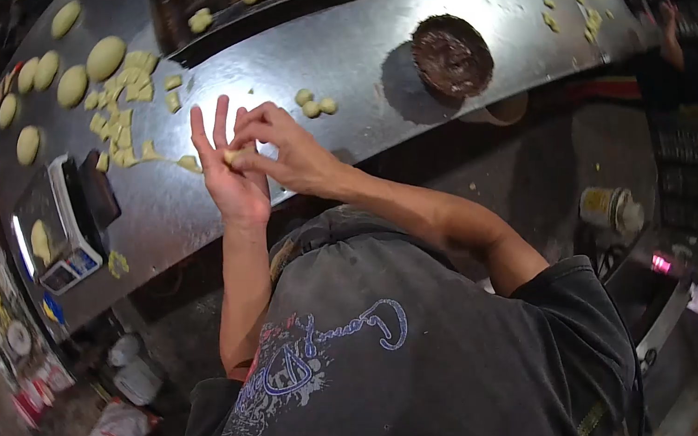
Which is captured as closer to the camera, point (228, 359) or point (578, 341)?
point (578, 341)

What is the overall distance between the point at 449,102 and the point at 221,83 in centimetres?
52.0

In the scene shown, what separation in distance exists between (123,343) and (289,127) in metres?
1.837

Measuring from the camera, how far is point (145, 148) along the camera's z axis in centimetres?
54.3

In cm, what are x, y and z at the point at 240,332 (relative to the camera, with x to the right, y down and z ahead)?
(-15.1, 15.8, 35.3)

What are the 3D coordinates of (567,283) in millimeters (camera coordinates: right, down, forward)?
(198, 59, 199)

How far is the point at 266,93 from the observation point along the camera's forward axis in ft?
1.825

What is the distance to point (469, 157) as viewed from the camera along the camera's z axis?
1.434 m

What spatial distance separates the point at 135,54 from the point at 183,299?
1.238 m

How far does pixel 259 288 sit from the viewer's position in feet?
1.172

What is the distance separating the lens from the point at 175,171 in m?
0.565

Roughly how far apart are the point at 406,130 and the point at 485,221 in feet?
1.103

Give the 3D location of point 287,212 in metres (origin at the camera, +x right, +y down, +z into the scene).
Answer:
(-0.235, -0.022, 1.069)

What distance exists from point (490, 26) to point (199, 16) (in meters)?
0.745

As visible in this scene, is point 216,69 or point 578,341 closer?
point 578,341

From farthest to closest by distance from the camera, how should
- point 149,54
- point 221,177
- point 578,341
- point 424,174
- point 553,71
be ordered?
point 424,174 > point 553,71 > point 149,54 > point 221,177 > point 578,341

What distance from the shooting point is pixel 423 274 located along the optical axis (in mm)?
278

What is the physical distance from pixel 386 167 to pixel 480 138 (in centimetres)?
56.5

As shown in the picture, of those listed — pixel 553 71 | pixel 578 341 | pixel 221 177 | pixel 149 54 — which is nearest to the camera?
pixel 578 341

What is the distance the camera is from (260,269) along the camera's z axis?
0.356 m

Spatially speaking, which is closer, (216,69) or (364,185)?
(364,185)

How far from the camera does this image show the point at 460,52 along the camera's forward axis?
0.524 meters

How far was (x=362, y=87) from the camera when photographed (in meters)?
0.578
